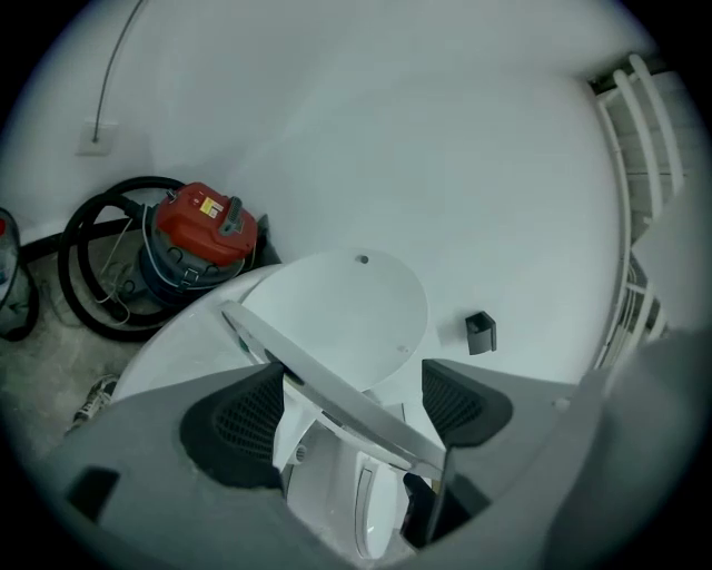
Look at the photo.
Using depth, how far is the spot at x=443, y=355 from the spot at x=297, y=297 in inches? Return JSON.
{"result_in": 32.3}
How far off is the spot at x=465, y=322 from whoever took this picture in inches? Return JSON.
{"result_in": 28.1}
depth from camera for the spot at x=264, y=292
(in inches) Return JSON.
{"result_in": 12.7}
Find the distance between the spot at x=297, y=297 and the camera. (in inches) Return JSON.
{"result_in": 13.4}
